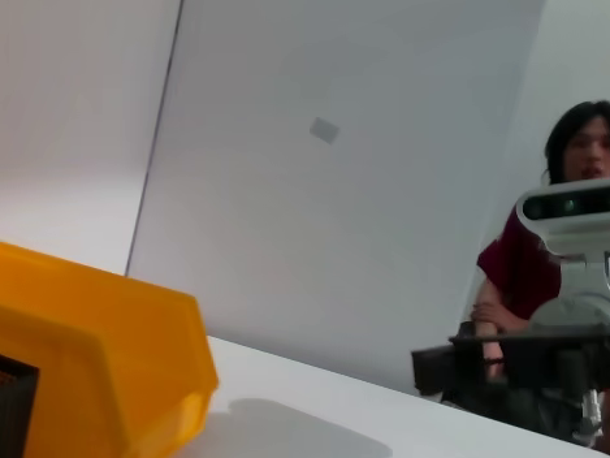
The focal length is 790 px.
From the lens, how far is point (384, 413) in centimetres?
79.9

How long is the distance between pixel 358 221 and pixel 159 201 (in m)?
0.240

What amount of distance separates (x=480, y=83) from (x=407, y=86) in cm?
7.8

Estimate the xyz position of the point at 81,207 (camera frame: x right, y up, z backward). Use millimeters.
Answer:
(-228, 22, -816)

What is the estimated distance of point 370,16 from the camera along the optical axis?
875mm

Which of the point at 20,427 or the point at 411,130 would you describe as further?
the point at 411,130

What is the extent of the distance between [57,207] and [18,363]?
0.353 meters

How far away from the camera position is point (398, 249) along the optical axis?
890 mm

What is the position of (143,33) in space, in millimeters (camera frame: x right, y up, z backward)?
(-171, 208, -847)

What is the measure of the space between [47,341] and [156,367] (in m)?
0.132

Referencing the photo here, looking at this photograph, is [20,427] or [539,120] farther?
[539,120]

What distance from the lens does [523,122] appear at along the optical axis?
2265 mm

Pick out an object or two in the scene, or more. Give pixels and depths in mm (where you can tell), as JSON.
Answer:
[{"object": "seated person", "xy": [505, 276]}, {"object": "trash can", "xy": [85, 353], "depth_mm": 479}]

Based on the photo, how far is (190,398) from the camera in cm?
56.3

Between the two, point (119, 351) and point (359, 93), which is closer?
point (119, 351)

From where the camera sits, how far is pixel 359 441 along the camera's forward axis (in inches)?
28.12

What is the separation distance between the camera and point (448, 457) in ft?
2.373

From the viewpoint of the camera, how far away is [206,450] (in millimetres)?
631
